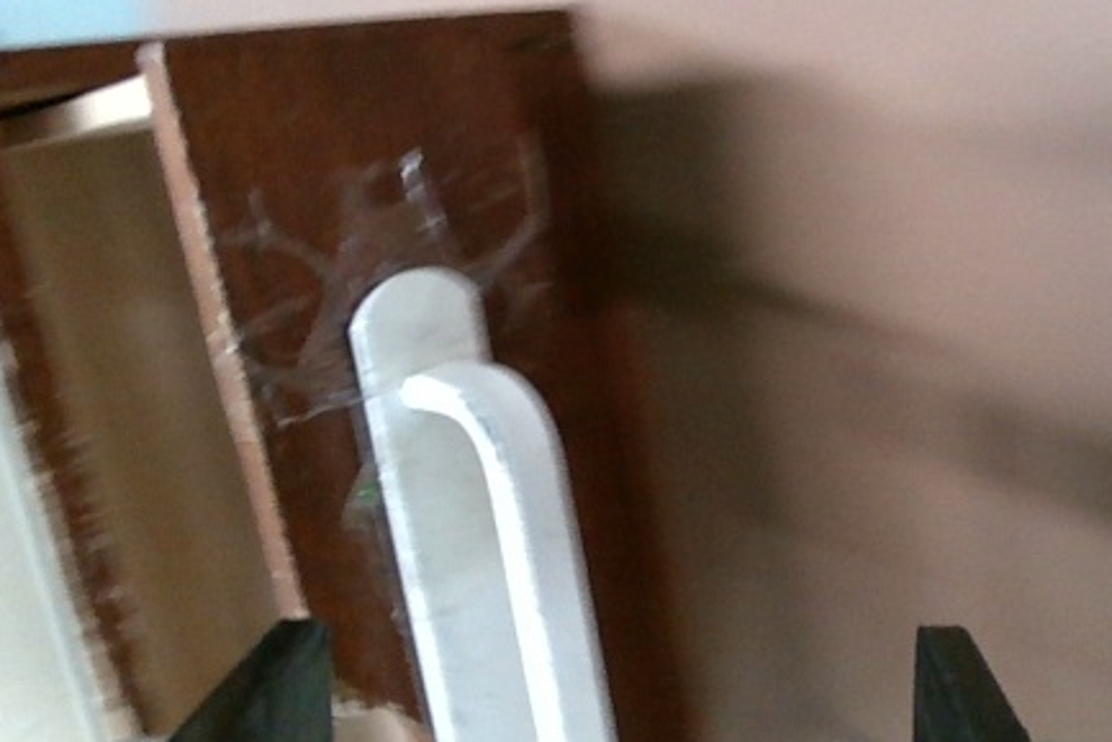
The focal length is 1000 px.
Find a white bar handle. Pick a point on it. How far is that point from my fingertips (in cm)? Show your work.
Where the fingertips would meet: at (613, 589), depth: about 16.3 cm
White bar handle: at (489, 617), depth: about 28.9 cm
Ahead = object depth - fingertip depth = 28.9 - 16.3 = 12.6 cm
Right of the fingertips: about -4.6 cm
Down from the fingertips: about 4.9 cm
Total distance = sqrt(ahead^2 + right^2 + down^2) = sqrt(12.6^2 + (-4.6)^2 + 4.9^2) = 14.3 cm
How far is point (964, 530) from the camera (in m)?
0.343
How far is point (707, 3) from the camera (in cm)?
35.3
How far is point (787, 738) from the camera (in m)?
0.441
